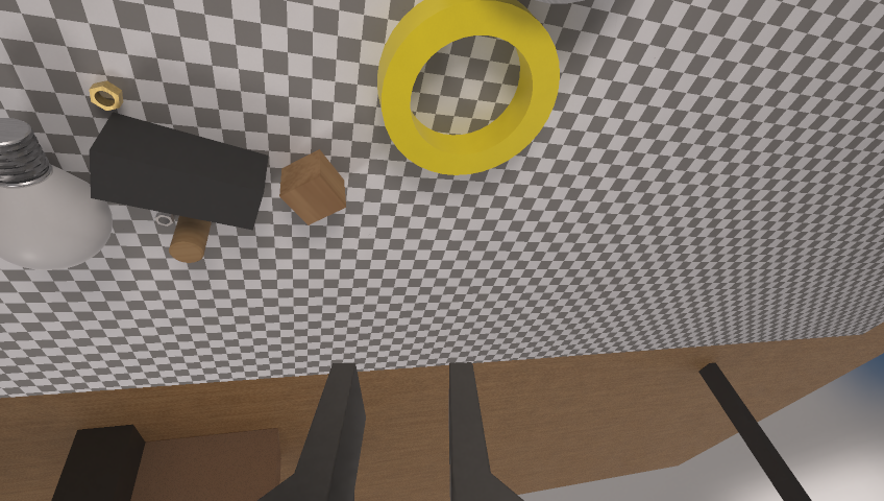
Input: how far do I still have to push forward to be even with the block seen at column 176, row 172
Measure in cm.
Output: 14.8 cm.
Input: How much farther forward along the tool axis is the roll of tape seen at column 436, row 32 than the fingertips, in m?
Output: 0.179 m.
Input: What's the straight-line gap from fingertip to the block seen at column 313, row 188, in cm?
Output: 19.2 cm.
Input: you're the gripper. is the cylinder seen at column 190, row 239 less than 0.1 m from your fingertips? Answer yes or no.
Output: No.
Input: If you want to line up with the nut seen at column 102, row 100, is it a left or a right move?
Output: Left.
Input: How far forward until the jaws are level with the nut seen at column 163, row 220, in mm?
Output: 187 mm.
